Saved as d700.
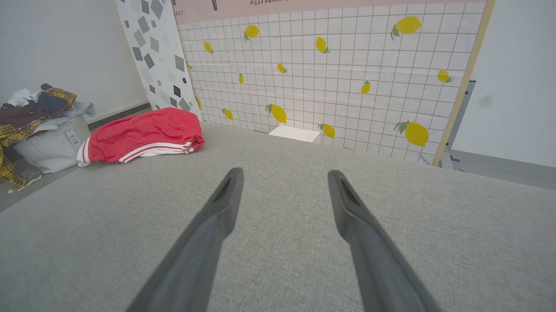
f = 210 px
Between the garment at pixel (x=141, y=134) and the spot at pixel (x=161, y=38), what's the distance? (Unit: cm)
103.0 centimetres.
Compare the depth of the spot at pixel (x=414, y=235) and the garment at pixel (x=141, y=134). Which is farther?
The garment at pixel (x=141, y=134).
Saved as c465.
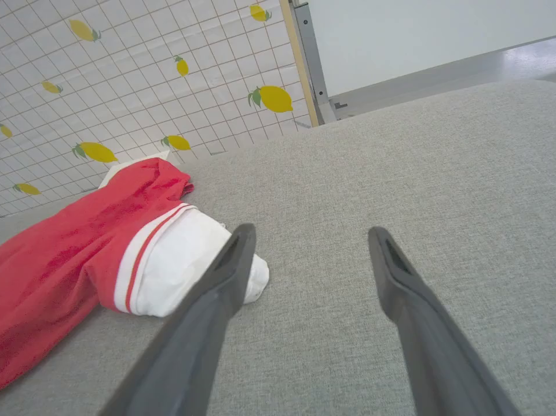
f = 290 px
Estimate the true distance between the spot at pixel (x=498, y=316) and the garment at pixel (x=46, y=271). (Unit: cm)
33.5 centimetres.
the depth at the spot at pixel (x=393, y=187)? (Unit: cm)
24.7 centimetres.
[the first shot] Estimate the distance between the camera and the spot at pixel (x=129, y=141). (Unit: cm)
44.7 centimetres.
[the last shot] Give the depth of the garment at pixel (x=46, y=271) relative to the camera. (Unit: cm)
24.8 centimetres.
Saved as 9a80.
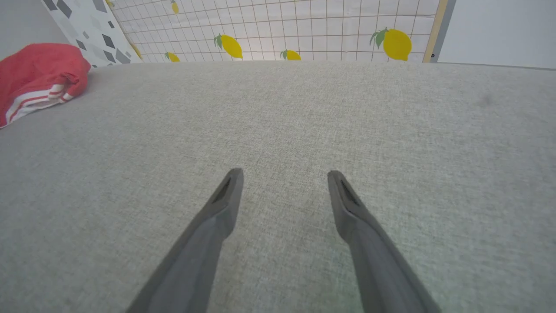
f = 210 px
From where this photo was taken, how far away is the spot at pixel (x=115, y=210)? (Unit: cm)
13.6 centimetres.
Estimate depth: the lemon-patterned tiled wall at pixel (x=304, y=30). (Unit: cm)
70.9 centimetres.
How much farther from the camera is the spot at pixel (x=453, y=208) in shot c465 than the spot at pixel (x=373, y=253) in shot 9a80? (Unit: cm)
14.8 centimetres.
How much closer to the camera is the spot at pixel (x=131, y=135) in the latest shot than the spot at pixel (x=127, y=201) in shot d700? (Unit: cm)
13.4 centimetres.
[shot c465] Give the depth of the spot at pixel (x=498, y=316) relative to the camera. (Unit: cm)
15.7 centimetres.
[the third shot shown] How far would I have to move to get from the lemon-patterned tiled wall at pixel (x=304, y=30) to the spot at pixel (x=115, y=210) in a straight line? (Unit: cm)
75.4 centimetres.
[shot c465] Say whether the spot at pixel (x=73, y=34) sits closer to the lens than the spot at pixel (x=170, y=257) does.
No.
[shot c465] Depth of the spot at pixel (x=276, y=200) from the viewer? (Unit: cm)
28.0 centimetres.
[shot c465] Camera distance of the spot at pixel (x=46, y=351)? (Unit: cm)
22.6 centimetres.
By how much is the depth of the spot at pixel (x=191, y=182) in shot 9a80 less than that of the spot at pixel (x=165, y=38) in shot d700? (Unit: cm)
103.9 centimetres.
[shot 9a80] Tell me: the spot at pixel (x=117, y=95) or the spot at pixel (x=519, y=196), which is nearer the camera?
The spot at pixel (x=519, y=196).
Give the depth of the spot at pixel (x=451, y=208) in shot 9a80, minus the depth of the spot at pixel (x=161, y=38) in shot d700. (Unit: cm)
-108.9 centimetres.
